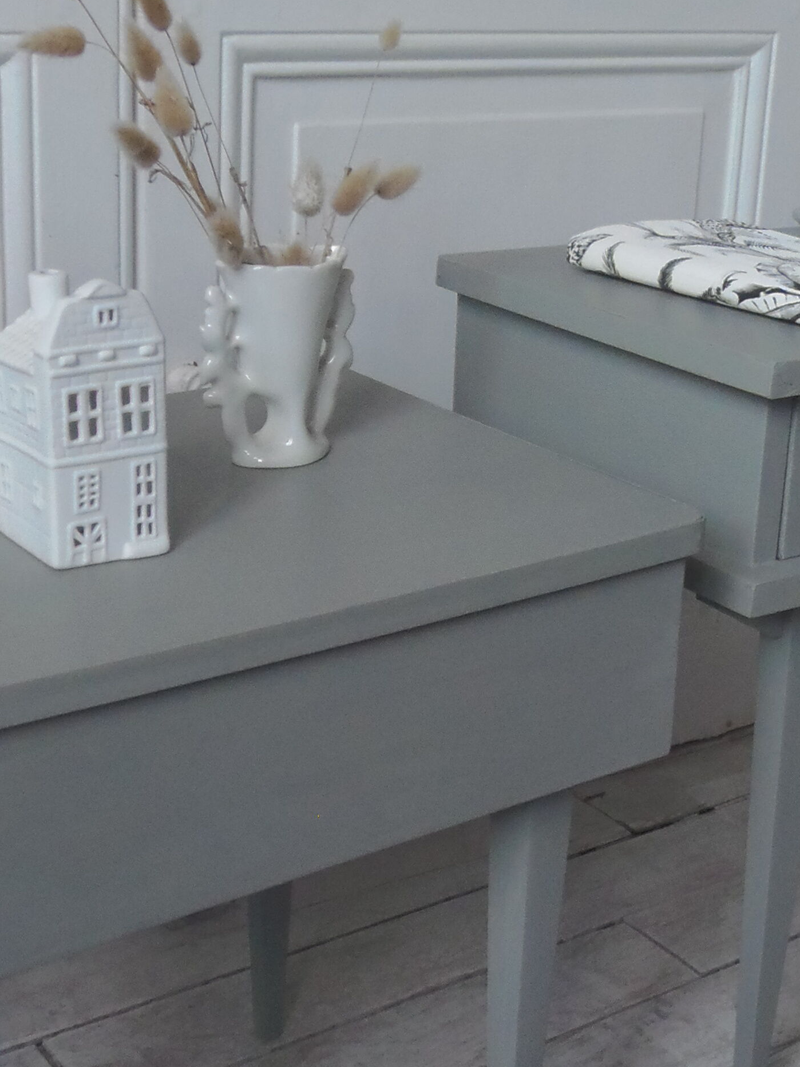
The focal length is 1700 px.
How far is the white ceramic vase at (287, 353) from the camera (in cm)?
98.0
